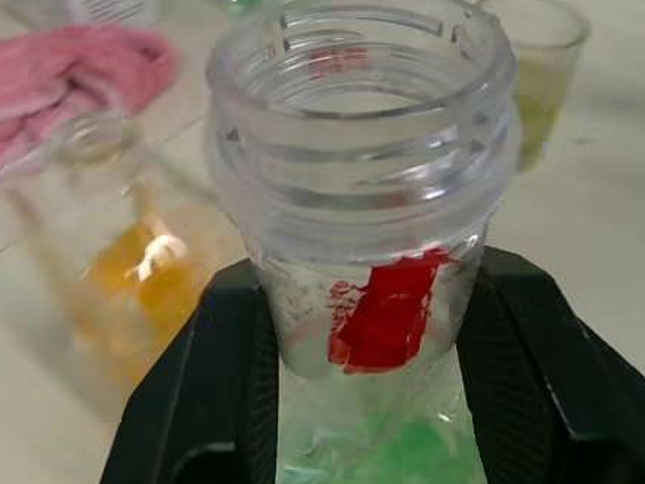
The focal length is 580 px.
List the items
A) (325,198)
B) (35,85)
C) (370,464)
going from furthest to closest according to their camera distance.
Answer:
(35,85) > (370,464) > (325,198)

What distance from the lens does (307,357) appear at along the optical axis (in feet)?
0.263

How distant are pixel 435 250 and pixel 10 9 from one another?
23.05 inches

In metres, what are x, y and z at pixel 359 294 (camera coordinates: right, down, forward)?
(0.004, 0.006, 0.069)

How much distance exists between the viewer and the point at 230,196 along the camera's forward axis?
7.0 centimetres

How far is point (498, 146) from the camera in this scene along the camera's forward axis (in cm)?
6.8

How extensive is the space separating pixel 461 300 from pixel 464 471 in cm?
3.7

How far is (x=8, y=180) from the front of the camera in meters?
0.364

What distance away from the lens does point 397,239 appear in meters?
0.065

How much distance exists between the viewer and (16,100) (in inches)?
14.55

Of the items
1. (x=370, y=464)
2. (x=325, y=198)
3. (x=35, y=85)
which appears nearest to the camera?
(x=325, y=198)

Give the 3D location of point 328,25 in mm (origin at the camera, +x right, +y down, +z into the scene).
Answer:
(1, -30, 78)

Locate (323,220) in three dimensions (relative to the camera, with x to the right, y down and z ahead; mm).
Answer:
(0, -2, 65)

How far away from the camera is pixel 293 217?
0.066m

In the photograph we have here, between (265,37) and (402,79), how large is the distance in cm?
2.0

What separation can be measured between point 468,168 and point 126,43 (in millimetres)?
394

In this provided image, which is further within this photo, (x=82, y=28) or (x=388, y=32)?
(x=82, y=28)

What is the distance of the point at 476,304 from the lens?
0.269ft

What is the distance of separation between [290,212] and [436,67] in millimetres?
31

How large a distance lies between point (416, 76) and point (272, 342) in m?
0.042

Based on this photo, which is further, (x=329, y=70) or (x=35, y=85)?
(x=35, y=85)

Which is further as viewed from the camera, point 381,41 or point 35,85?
point 35,85

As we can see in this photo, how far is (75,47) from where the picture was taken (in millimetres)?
386
